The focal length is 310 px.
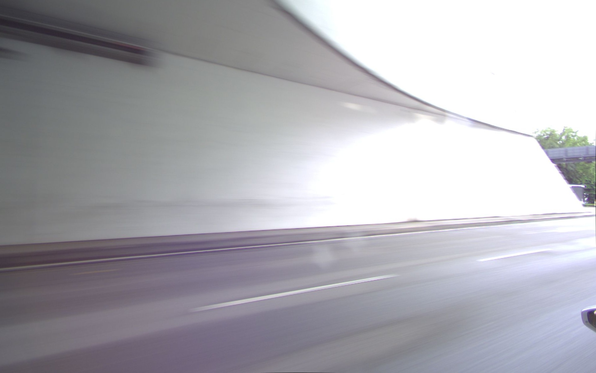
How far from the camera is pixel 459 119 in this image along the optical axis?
15.4 meters

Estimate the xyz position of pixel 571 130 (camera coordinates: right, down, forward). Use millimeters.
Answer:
(48007, -10013, 54210)

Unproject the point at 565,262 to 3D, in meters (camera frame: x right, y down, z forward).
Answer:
(5.37, 1.43, 6.19)

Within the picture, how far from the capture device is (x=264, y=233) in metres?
8.37

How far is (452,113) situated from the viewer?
15.1 metres

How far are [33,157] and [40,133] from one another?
537 millimetres

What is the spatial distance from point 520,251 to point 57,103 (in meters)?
11.2

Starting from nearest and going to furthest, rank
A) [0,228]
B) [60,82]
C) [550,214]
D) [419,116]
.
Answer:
[0,228], [60,82], [419,116], [550,214]

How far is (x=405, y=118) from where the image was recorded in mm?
13288

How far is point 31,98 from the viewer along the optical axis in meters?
6.76

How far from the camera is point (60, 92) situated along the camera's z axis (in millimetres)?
7040

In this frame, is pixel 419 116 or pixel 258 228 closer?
pixel 258 228

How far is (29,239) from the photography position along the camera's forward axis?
20.7 ft

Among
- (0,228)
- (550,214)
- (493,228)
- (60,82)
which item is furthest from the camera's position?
(550,214)

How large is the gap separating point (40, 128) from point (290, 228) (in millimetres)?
6353

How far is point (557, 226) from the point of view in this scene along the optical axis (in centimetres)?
1206

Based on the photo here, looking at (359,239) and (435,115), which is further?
(435,115)

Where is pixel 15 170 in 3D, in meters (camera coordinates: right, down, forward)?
(-6.18, -0.37, 6.64)

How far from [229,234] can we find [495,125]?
16.6 m

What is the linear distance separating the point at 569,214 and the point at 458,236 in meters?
14.4

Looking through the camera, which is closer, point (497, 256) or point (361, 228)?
point (497, 256)

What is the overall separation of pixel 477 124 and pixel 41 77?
17.9 m

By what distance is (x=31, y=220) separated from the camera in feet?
22.3
